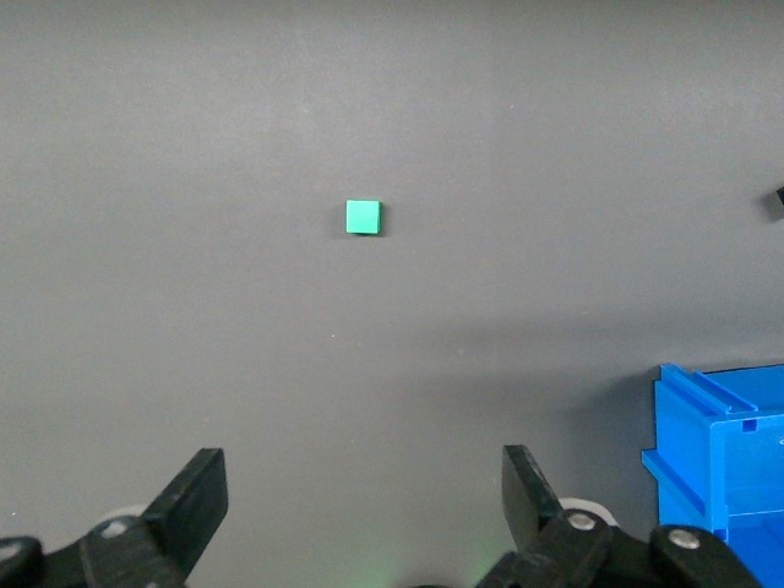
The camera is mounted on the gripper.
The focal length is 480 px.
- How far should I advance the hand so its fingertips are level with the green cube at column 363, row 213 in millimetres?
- 380 millimetres
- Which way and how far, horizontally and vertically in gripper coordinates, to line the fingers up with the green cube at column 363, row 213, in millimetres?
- 27 millimetres left, 125 millimetres up
